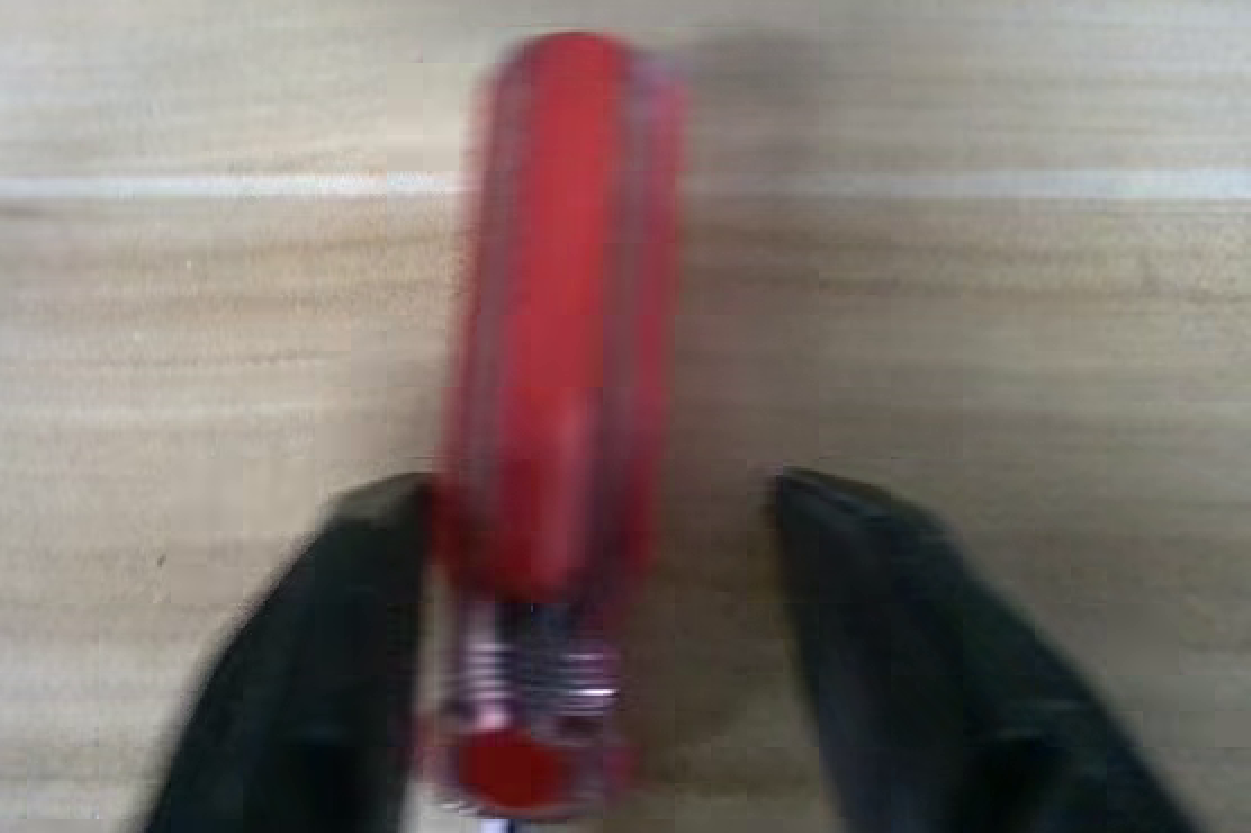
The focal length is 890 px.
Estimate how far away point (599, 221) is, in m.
0.098
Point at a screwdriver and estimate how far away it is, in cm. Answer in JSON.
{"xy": [554, 359], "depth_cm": 9.4}
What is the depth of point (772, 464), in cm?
11.3
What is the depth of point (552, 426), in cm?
9.4
